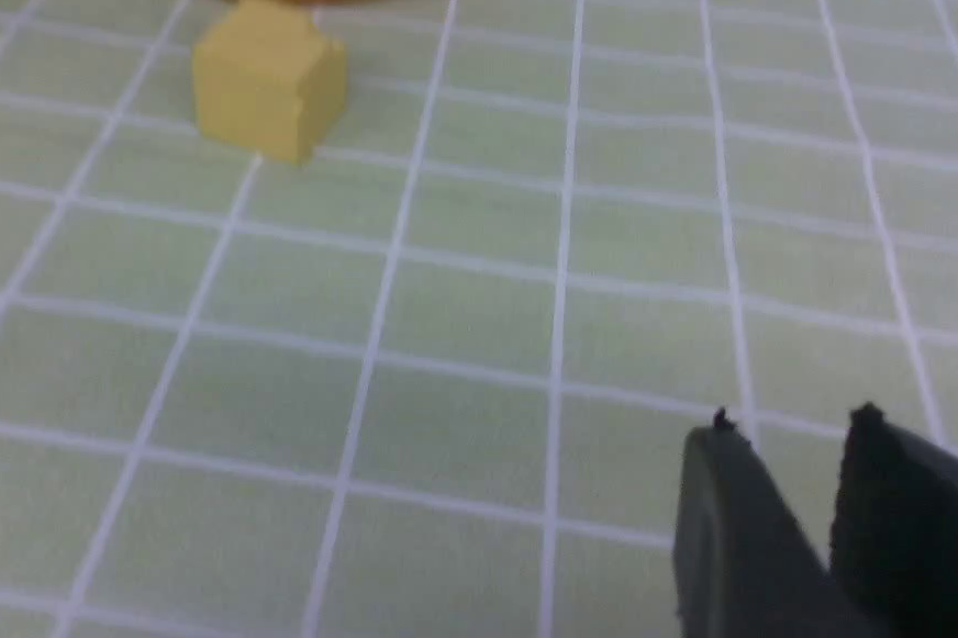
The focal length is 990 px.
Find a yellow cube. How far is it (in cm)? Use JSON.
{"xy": [269, 65], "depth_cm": 28.7}
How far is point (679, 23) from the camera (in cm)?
37.9
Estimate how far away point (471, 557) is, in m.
0.22
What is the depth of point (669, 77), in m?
0.35
